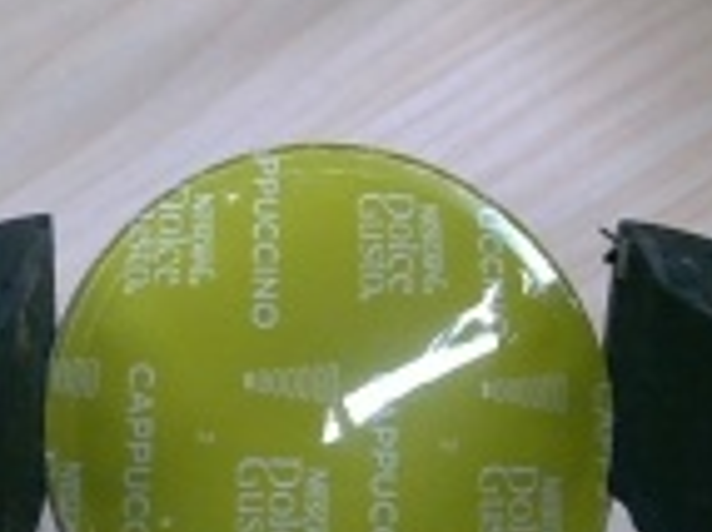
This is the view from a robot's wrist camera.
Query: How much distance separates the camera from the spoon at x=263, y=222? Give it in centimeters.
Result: can't see any spoon
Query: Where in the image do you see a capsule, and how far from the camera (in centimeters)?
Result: x=331, y=430, 8.5 centimetres
